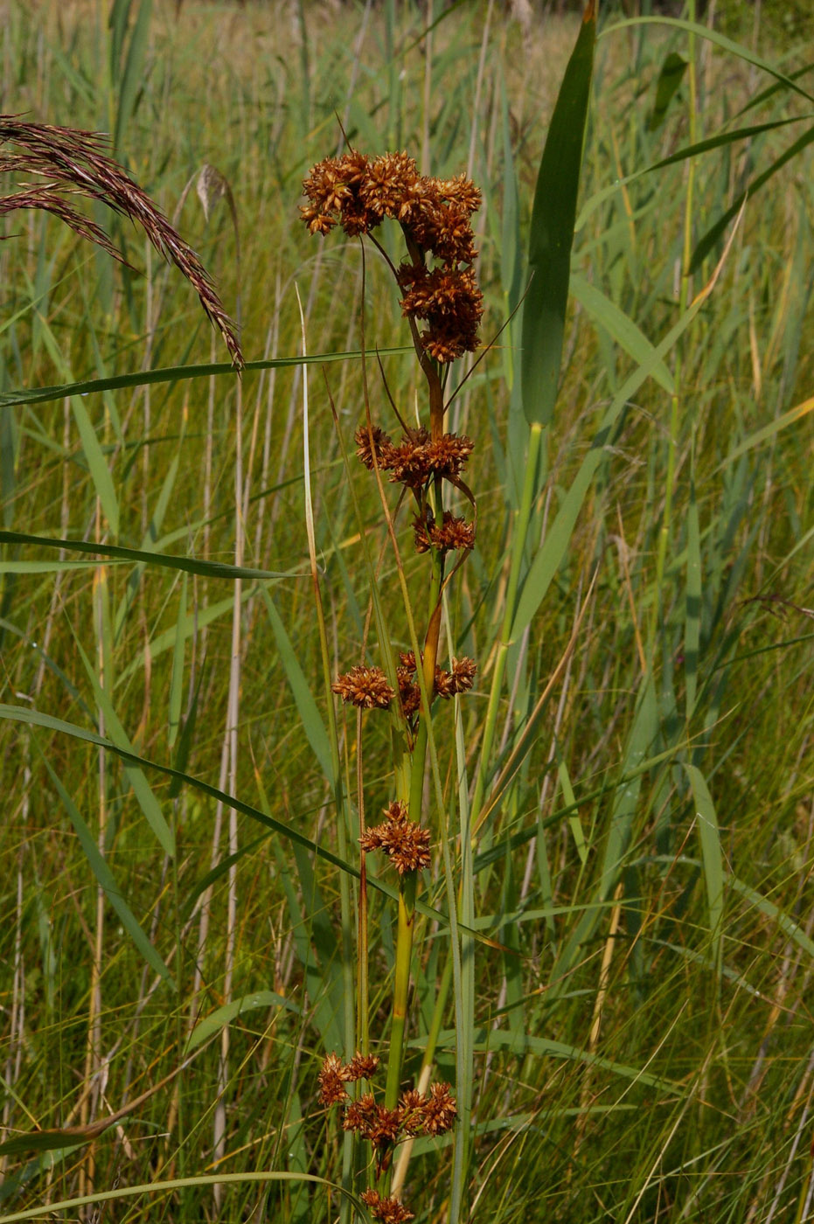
1. how long is the clustered brown florets seen at column 422, row 229
Roughly 9.2 cm at its longest.
2. Quick one: depth of the brown seed head seen at column 400, row 840?
That's 66.9 cm.
3. Which one is farther, camera-wise: the clustered brown florets seen at column 422, row 229 or the curved blade of grass seen at column 583, row 483?
The curved blade of grass sits farther back.
4. For this photo, is the green stem seen at column 413, row 813 or the plant stem seen at column 508, row 614 closer to the camera?
The green stem.
